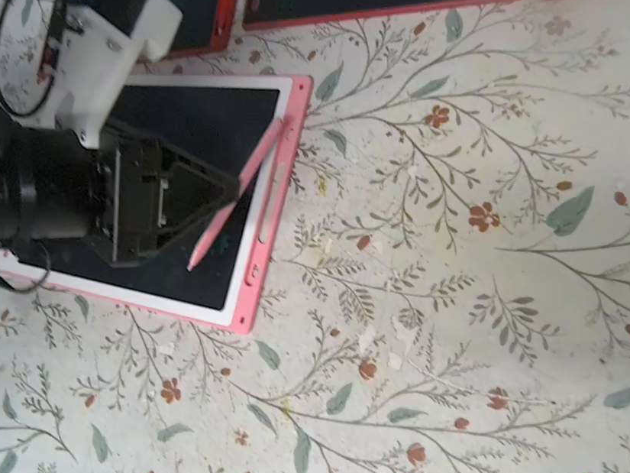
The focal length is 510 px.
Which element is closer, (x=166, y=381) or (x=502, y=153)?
(x=502, y=153)

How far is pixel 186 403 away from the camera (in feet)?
1.213

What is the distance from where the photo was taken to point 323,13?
40.8 cm

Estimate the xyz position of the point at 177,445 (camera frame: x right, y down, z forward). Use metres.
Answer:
(-0.098, 0.141, 0.363)

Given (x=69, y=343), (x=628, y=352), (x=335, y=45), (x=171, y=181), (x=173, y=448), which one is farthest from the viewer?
(x=69, y=343)

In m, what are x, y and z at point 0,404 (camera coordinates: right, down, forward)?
(-0.268, 0.136, 0.445)

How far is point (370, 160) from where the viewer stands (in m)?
0.363

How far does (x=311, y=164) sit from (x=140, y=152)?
132 millimetres

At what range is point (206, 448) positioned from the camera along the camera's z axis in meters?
0.353

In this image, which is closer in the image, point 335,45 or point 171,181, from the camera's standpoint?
point 171,181

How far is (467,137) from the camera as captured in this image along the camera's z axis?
338 millimetres

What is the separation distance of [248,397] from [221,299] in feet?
0.231

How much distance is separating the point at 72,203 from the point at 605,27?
1.067 feet

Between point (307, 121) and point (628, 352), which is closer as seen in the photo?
point (628, 352)

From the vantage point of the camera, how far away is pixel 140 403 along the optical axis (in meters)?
0.386

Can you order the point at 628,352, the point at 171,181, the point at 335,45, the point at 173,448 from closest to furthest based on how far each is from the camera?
the point at 628,352, the point at 171,181, the point at 173,448, the point at 335,45

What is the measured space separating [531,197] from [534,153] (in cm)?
2.6

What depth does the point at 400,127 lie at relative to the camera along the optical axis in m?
0.361

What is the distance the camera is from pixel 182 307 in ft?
1.276

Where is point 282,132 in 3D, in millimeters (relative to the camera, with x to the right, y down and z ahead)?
(-23, -70, 397)

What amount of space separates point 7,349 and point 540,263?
0.441 m

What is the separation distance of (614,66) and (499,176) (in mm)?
89

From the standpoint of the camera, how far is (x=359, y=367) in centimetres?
32.4
